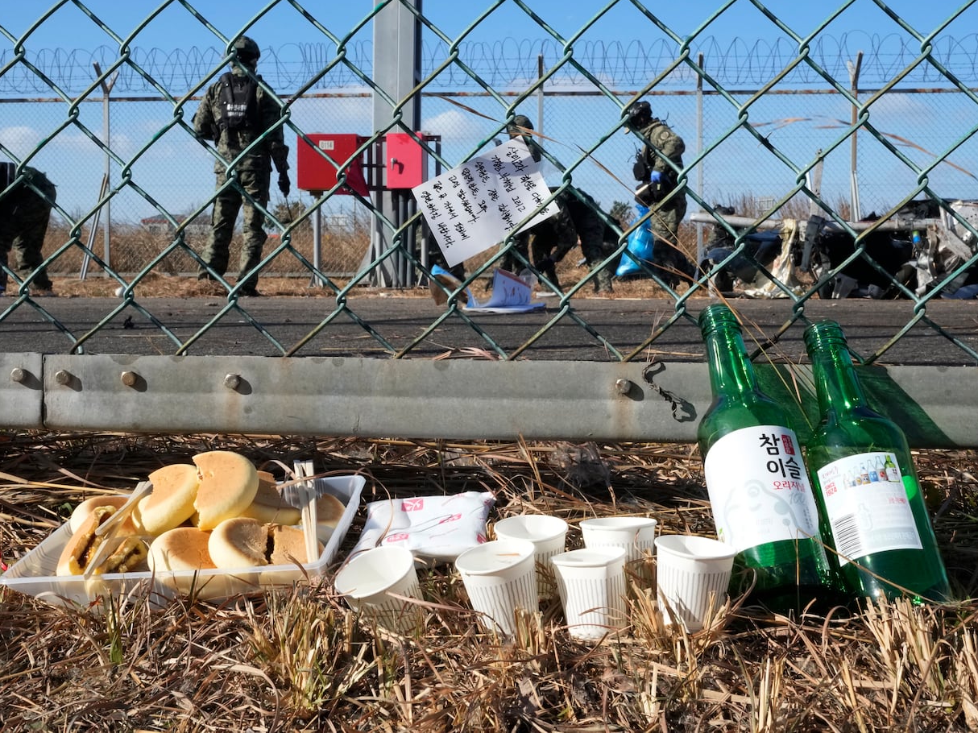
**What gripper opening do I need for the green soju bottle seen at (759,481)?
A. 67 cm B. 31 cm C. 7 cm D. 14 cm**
C.

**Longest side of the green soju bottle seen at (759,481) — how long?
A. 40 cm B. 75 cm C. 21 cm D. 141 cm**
C.

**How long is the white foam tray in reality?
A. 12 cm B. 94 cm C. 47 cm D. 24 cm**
D.

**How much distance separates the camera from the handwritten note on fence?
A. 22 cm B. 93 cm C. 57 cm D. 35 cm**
B.

